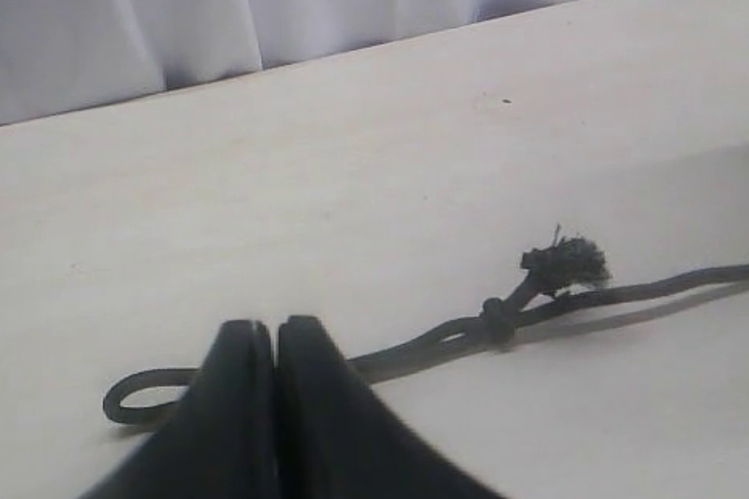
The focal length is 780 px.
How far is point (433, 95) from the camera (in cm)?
58.6
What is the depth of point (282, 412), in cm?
9.7
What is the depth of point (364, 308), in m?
0.406
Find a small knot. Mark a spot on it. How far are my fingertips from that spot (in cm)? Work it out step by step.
Where the fingertips would meet: at (278, 410), depth ≈ 12.0 cm
Small knot: at (498, 320), depth ≈ 37.5 cm
Ahead = object depth − fingertip depth = 37.5 − 12.0 = 25.5 cm
Right of the fingertips ≈ 10.9 cm
Down from the fingertips ≈ 2.5 cm
Distance = √(ahead² + right² + down²) = √(25.5² + 10.9² + 2.5²) = 27.8 cm
